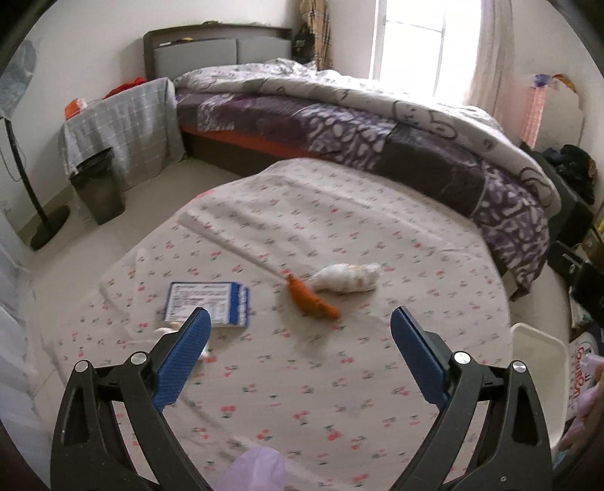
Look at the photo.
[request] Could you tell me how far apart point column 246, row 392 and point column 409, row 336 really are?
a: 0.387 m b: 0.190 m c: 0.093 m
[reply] b
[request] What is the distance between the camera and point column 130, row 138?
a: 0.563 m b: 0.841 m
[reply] b
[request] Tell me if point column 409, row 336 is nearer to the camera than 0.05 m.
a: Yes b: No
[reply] b
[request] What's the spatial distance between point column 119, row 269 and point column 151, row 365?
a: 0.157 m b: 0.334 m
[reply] b
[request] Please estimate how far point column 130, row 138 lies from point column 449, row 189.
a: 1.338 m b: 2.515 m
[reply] a
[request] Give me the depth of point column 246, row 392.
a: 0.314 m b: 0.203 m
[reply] b
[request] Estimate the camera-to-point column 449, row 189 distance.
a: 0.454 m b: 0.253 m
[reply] a
